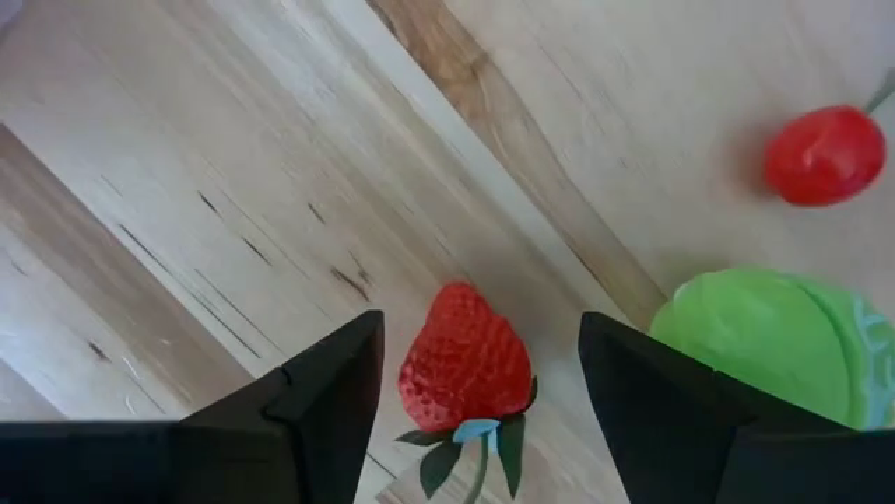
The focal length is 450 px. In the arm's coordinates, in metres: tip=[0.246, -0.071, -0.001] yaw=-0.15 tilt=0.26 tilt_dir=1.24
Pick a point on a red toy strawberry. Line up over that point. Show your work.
Red toy strawberry: pixel (462, 371)
Where the gripper would land: (493, 335)
Gap right in the picture: about -0.008 m
Gap up in the picture: about -0.003 m
Picture right, in the arm's axes = (cos(yaw), sin(yaw)) = (cos(-0.15), sin(-0.15)) = (0.989, -0.149)
Picture up, in the arm's axes = (-sin(yaw), cos(yaw)) = (0.149, 0.989)
Move = gap right * picture right + gap up * picture up = -0.008 * (0.989, -0.149) + (-0.003) * (0.149, 0.989) = (-0.008, -0.002) m
Target = tip + move = (0.246, -0.071) + (-0.008, -0.002) = (0.238, -0.073) m
Distance to move = sqrt((-0.008)^2 + (-0.002)^2) = 0.008 m
Lined up to begin with (within 0.02 m)? 0.008 < 0.02, so yes
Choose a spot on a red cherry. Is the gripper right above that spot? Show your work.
Red cherry: pixel (822, 154)
Where the gripper would land: (493, 335)
Gap right in the picture: about 0.077 m
Gap up in the picture: about 0.043 m
Picture right, in the arm's axes = (cos(yaw), sin(yaw)) = (cos(-0.15), sin(-0.15)) = (0.989, -0.149)
Picture up, in the arm's axes = (-sin(yaw), cos(yaw)) = (0.149, 0.989)
Move = gap right * picture right + gap up * picture up = 0.077 * (0.989, -0.149) + 0.043 * (0.149, 0.989) = (0.083, 0.031) m
Target = tip + move = (0.246, -0.071) + (0.083, 0.031) = (0.329, -0.040) m
Distance to move = sqrt(0.083^2 + 0.031^2) = 0.089 m
Lined up (within 0.02 m)? 0.089 >= 0.02, so no
